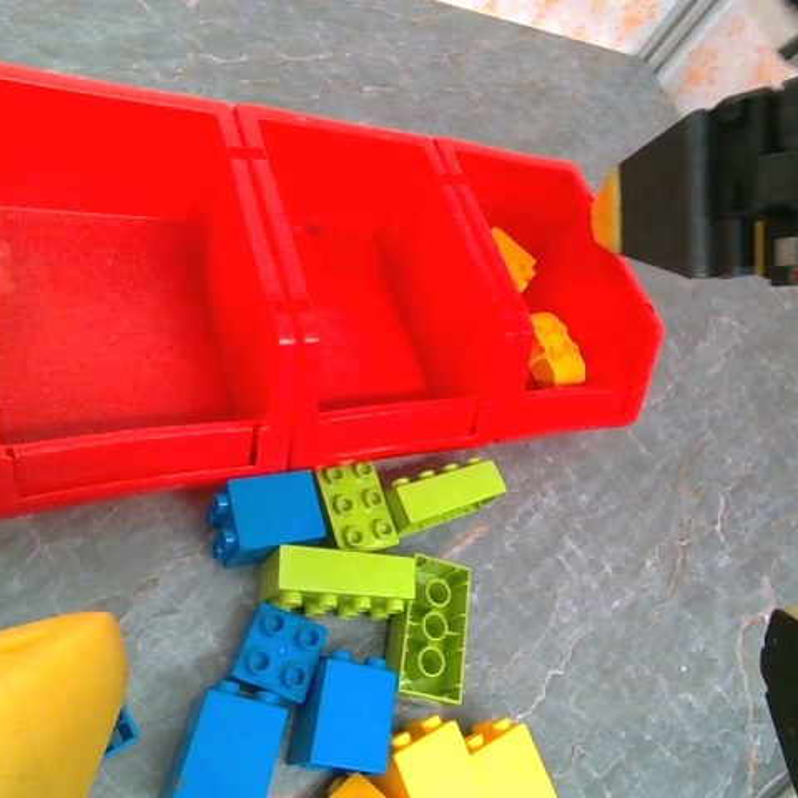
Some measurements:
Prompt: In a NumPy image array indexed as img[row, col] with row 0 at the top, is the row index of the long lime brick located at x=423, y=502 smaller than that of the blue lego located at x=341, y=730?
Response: yes

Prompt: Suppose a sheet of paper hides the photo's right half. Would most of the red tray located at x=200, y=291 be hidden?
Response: no

